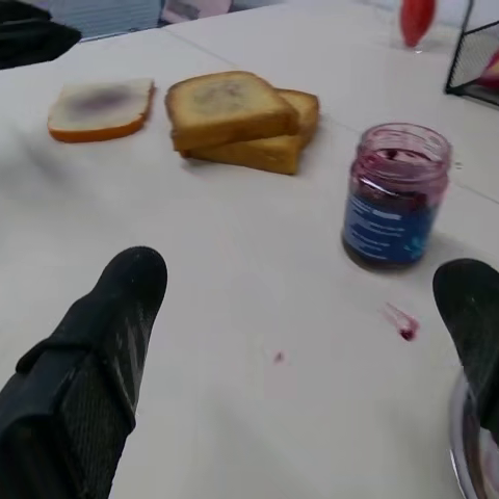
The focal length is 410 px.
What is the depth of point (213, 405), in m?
0.201
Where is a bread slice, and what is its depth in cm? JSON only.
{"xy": [233, 106], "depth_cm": 36.5}
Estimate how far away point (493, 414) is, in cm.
7.9
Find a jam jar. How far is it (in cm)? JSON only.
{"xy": [399, 174], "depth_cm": 22.0}
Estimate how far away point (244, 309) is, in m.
0.245
